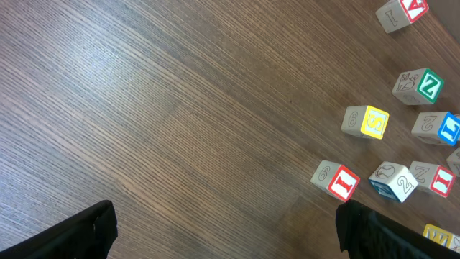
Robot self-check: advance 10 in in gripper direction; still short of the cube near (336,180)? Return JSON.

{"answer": false}

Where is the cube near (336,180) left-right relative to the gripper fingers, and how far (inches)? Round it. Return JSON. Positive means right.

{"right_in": 4}

